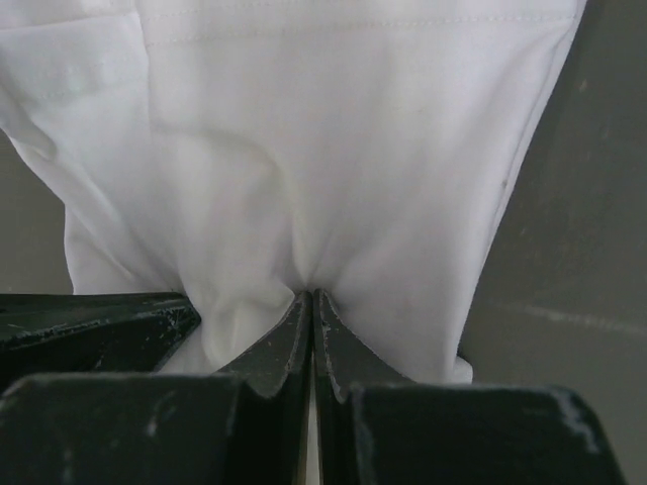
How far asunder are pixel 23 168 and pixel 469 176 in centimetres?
19.9

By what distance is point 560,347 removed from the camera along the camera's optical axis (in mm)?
130

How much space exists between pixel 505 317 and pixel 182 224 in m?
0.123

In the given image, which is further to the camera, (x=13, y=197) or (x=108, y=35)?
(x=13, y=197)

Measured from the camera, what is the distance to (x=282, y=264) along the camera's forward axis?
14.7 centimetres

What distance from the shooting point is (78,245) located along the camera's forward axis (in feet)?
0.570

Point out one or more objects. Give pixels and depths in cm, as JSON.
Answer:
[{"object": "white t-shirt", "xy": [334, 152], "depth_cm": 13.3}]

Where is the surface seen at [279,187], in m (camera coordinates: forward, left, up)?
(0.141, 0.016, 0.021)

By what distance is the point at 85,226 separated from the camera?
169 mm

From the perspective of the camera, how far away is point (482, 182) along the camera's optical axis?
0.394 feet

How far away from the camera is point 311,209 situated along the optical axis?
13.9cm

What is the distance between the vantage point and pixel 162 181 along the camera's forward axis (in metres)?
0.155

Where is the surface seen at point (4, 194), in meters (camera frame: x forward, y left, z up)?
(0.194, 0.158, 0.025)

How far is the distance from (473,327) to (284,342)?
7.6cm

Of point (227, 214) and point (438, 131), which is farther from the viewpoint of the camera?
point (227, 214)

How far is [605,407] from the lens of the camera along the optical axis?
0.130 meters

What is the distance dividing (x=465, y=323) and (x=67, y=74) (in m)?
0.179

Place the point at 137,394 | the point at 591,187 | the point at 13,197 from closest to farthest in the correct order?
the point at 137,394 → the point at 591,187 → the point at 13,197
